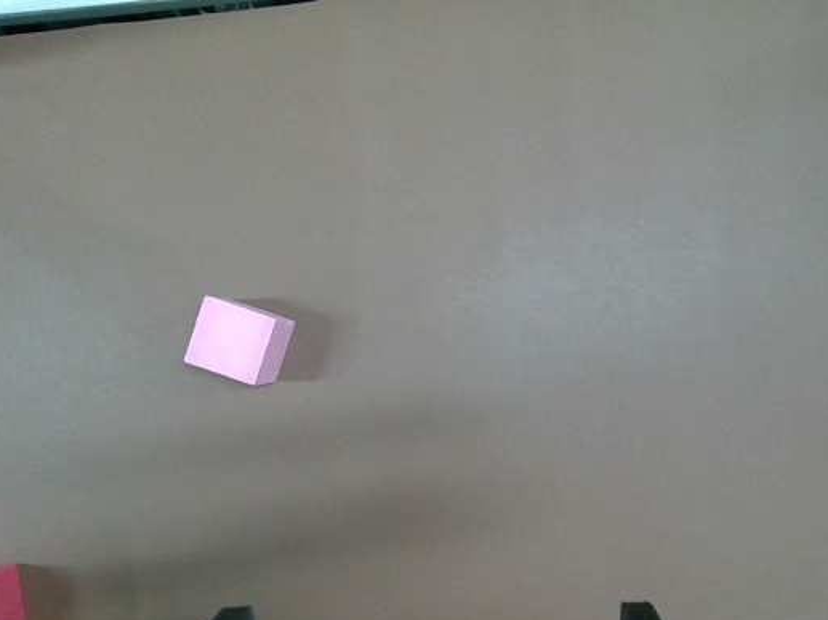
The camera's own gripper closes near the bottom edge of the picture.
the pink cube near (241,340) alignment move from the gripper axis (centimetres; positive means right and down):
(-18.5, -5.7)
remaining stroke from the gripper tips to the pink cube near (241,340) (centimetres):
36.0
